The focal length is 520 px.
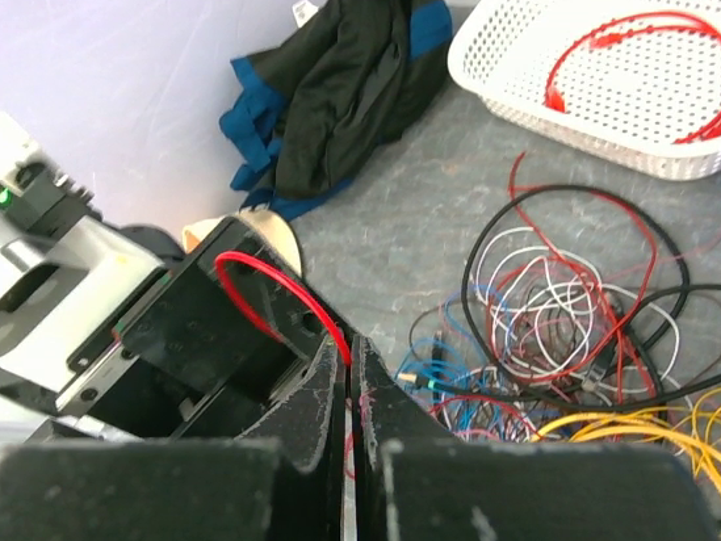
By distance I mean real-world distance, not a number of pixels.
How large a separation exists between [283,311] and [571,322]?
399mm

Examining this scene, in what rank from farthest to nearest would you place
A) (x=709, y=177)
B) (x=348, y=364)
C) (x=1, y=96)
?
(x=1, y=96) > (x=709, y=177) > (x=348, y=364)

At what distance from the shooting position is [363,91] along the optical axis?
2.203ft

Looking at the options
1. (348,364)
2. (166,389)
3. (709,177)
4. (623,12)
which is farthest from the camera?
(623,12)

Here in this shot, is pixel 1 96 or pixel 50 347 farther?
pixel 1 96

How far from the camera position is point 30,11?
575mm

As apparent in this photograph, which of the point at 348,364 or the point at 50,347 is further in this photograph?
the point at 50,347

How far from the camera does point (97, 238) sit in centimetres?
17.1

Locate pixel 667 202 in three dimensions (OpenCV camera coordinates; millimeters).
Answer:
(311, -68, 517)

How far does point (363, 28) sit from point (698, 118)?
398 mm

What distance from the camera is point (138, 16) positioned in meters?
0.653

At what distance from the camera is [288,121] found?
2.378 ft

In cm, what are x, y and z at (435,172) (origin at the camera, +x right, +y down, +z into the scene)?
(9.9, -12.9, 67.8)

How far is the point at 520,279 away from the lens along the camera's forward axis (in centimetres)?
55.6

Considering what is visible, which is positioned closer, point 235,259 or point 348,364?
point 348,364

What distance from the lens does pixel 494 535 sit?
3.0 centimetres

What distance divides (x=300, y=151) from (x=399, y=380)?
33.5 centimetres

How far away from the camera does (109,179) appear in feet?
2.313

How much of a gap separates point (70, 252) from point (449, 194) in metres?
0.535

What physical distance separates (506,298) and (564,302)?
5.9 cm

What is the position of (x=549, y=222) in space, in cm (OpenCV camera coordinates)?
(21.0, -5.3, 57.0)

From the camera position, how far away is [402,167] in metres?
0.710

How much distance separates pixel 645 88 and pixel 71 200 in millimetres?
614
